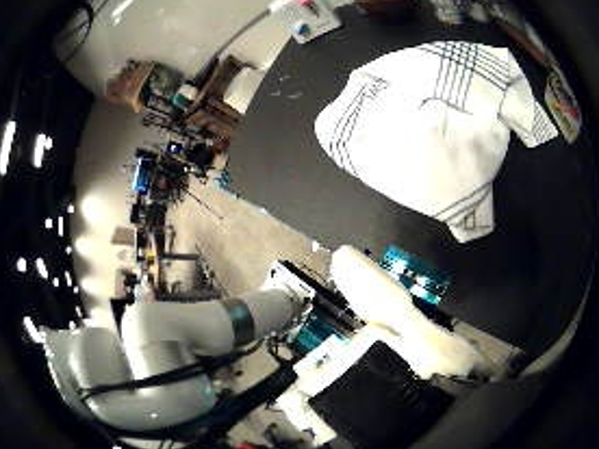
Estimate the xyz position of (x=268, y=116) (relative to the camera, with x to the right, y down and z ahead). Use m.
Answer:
(-0.088, -0.302, 0.398)

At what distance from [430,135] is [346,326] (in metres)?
0.346

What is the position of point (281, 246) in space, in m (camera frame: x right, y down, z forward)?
(-0.148, 0.176, 1.314)

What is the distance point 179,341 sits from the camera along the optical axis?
0.152m

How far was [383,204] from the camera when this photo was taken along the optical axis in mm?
212

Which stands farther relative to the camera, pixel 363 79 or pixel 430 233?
pixel 363 79

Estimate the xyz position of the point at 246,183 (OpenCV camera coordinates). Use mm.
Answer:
(-139, -107, 410)

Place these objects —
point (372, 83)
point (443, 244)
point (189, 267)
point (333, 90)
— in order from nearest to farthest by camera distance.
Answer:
1. point (443, 244)
2. point (372, 83)
3. point (333, 90)
4. point (189, 267)

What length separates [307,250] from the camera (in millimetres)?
1166

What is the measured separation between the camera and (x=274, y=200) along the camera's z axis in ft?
1.111

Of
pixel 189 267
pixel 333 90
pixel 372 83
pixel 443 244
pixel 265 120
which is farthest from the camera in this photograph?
pixel 189 267

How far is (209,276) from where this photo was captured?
1.892 m

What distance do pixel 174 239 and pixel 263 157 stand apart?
4108mm

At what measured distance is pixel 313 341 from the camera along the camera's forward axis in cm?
32.2

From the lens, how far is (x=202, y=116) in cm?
98.0

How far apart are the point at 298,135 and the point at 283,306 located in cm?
35.4

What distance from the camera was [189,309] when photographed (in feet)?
0.658

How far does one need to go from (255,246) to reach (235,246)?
0.333m

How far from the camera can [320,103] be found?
0.295m

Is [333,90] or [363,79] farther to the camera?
[333,90]

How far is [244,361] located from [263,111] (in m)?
2.247

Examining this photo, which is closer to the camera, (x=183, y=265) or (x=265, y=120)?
(x=265, y=120)

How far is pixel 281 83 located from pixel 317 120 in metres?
0.273
